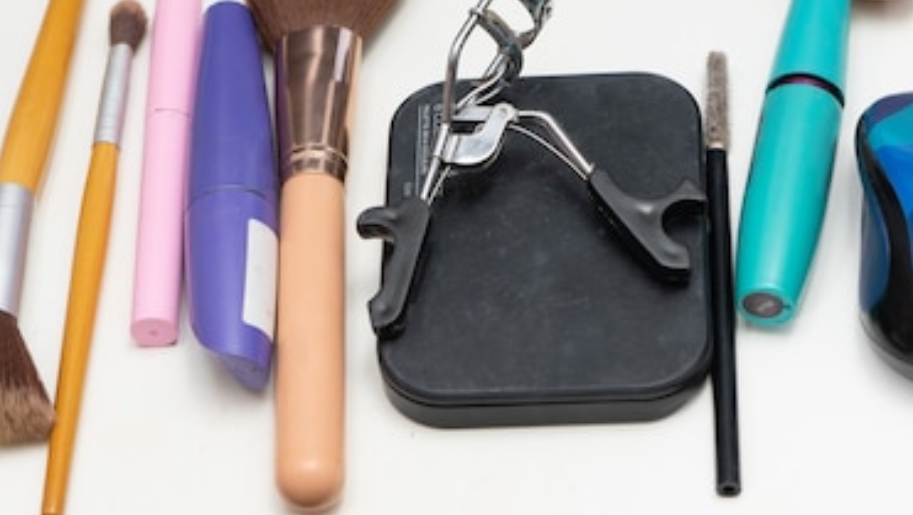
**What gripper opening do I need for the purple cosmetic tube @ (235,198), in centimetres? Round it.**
About 2cm

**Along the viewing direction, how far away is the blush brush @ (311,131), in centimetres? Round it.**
About 63cm

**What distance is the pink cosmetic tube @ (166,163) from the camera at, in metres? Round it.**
About 0.64m

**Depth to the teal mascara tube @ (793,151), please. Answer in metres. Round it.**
About 0.62m

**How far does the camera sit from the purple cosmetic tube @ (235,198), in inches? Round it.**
About 24in

